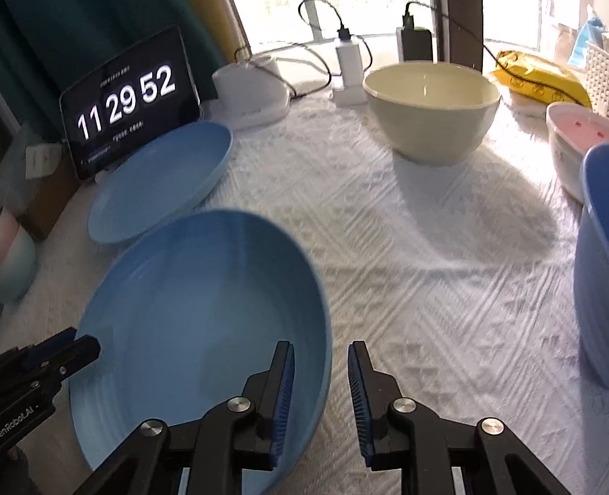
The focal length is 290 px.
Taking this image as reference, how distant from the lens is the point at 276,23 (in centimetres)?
144.6

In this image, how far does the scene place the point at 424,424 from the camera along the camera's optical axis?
6.2 centimetres

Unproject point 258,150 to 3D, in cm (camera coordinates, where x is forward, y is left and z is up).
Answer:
(30.3, 5.1, 10.6)

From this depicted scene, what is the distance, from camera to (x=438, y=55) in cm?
42.0

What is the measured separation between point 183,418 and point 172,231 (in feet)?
0.43

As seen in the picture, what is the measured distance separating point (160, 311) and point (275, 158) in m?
0.18

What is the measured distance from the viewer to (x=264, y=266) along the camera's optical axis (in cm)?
17.4

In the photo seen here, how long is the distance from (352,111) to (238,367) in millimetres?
296

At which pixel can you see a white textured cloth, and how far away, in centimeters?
[443, 295], 15.5 centimeters

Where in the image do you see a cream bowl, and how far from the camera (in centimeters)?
(430, 109), 17.0 centimeters

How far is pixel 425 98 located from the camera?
0.808ft

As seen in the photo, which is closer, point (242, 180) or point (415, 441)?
point (415, 441)

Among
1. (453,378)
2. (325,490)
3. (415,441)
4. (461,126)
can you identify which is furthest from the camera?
(461,126)

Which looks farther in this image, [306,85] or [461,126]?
[306,85]

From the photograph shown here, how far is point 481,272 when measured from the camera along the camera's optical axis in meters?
0.16

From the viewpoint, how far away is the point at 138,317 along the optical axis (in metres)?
0.18

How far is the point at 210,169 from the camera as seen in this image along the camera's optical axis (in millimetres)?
289

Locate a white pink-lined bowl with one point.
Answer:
(580, 137)

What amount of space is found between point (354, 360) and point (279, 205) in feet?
0.53

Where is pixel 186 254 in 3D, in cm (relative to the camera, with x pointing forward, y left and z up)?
(20.1, 8.6, -0.4)

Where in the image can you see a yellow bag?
(537, 77)
